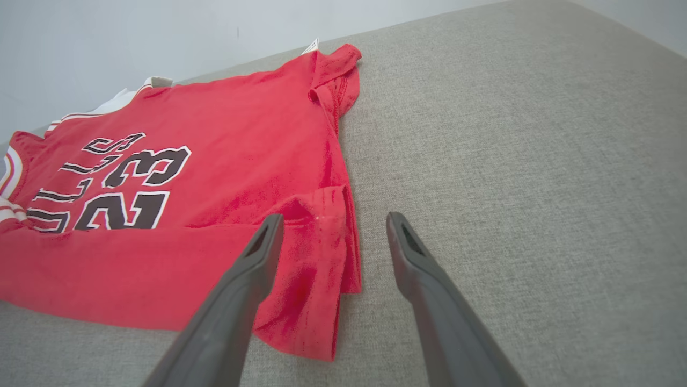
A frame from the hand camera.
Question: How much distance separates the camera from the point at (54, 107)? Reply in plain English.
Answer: The z-distance from the camera to the point at (54, 107) is 59.1 centimetres.

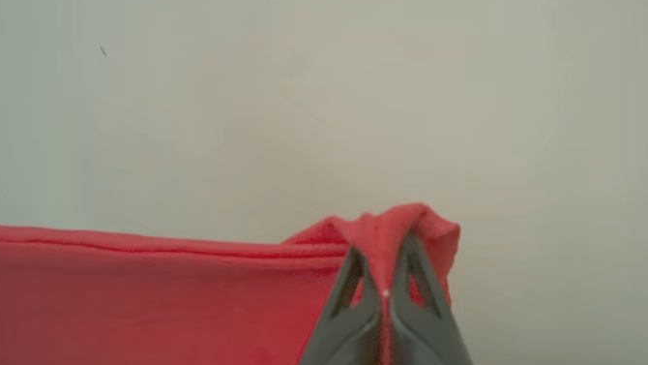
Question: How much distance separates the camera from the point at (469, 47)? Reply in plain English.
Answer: The z-distance from the camera to the point at (469, 47) is 33.8 centimetres.

